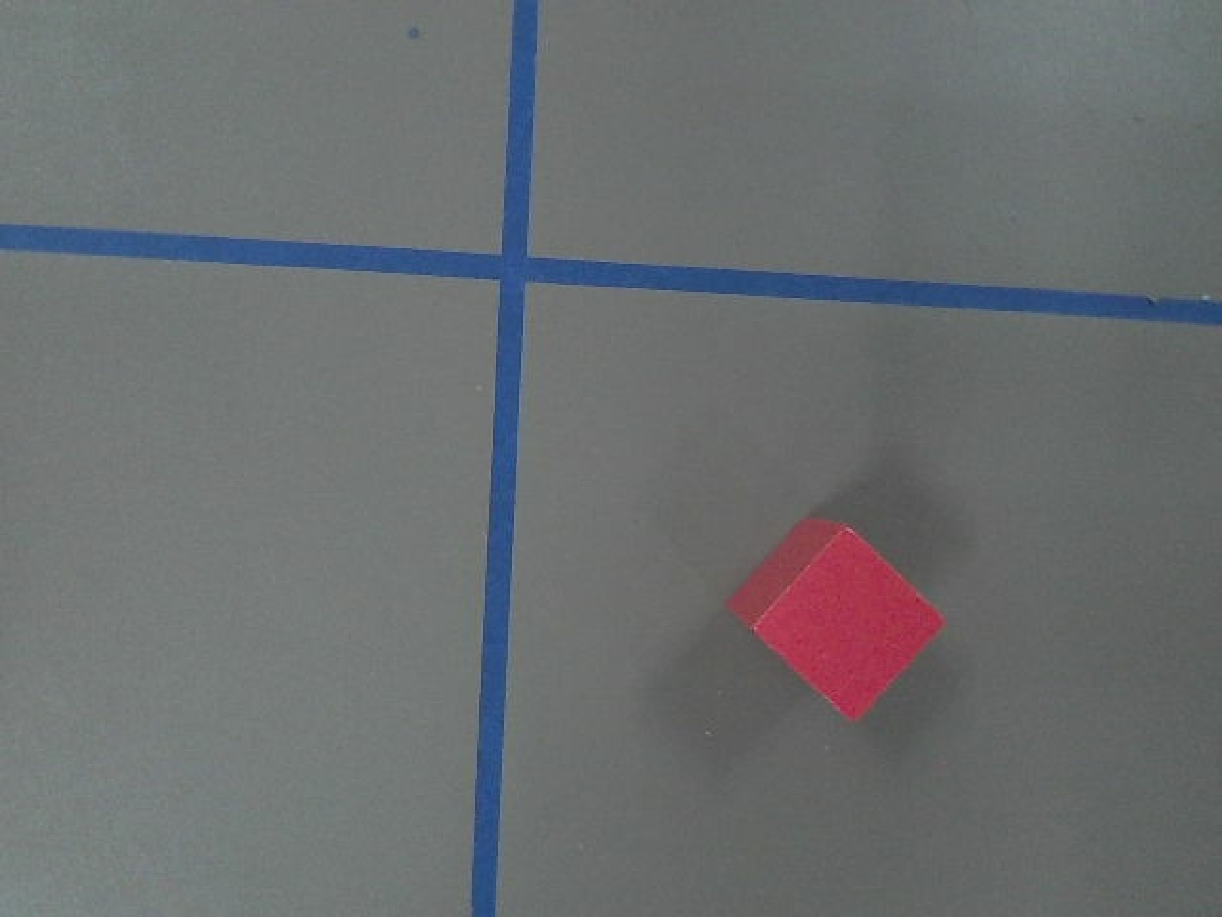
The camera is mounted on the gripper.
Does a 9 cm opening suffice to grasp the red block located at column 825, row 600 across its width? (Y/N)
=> Y
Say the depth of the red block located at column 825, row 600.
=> 31.1 cm
